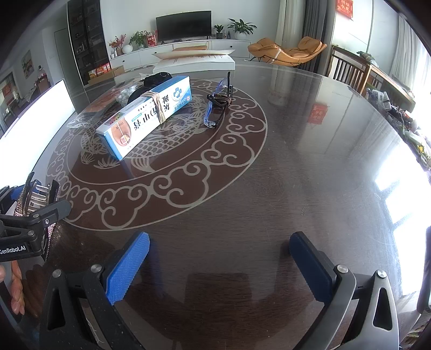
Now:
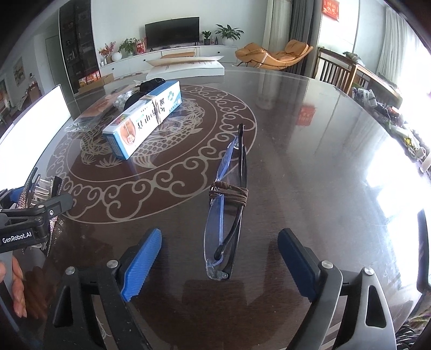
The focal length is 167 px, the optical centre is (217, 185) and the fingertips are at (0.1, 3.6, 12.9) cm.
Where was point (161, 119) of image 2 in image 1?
[165, 117]
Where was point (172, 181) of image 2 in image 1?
[170, 188]
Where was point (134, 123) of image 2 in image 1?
[129, 122]
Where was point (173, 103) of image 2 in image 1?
[181, 100]
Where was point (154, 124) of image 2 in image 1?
[154, 123]
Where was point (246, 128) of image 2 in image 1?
[256, 129]
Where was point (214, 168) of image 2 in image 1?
[217, 175]
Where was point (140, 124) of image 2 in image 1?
[137, 124]
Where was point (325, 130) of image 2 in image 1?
[336, 130]
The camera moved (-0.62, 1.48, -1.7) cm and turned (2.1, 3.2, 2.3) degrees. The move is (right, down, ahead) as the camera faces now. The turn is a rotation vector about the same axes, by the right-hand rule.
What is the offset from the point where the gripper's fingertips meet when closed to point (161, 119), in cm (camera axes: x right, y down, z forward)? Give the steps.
Same point in image 1: (165, 117)
Lens distortion: too large to triangulate
Estimated depth ≈ 23.1 cm
Right of the camera ≈ -8.6 cm
Down from the camera ≈ -10.2 cm
Offset = (right, down, depth) − fingertips = (-8.6, -10.2, 23.1) − (0.1, 3.6, 12.9) = (-8.7, -13.8, 10.2) cm
Between the fingers? no
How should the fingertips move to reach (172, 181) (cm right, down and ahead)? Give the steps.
Same point in image 1: (170, 188)
Lens distortion: small
With the camera's turn undone = (170, 188) rotated by (-2.1, -3.2, -2.3) degrees = (160, 196)
Disparity in y = 196 − 181 = 15 px
Pixels from centre = 196 − 185 = 11 px
Depth = (focal length × move down − pixels from centre × move ahead) / disparity = (167 × 1.48 − 11 × (-1.7)) / 15 = (247.16 − (-18.7)) / 15 = 265.86 / 15 = 17.7 cm
Right of the camera ≈ -4.9 cm
Down from the camera ≈ -0.5 cm
Offset = (right, down, depth) − fingertips = (-4.9, -0.5, 17.7) − (0.1, 3.6, 12.9) = (-5.0, -4.1, 4.8) cm
Between the fingers? no
